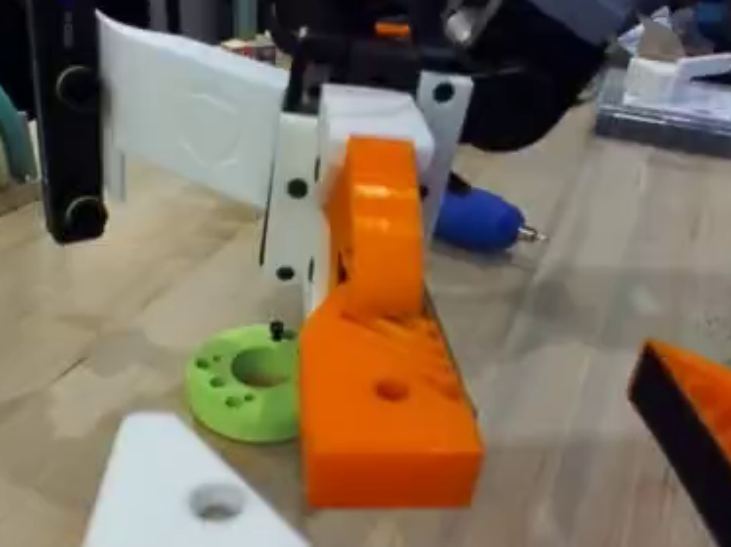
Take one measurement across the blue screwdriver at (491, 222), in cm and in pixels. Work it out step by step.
True span ≈ 4.3 cm
Opposite edges: (478, 251), (502, 199)
Apparent span = √((502 - 478)² + (251 - 199)²) = 57 px
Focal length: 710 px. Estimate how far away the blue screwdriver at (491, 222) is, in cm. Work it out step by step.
Distance = focal length × true span / apparent span = 710 × 4.3 / 57 = 53.6 cm
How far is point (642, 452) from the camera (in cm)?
40.0
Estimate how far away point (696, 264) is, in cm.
57.8
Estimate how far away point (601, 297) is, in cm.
53.0
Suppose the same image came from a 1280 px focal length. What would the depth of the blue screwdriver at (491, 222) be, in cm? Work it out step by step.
Distance = focal length × true span / apparent span = 1280 × 4.3 / 57 = 96.6 cm
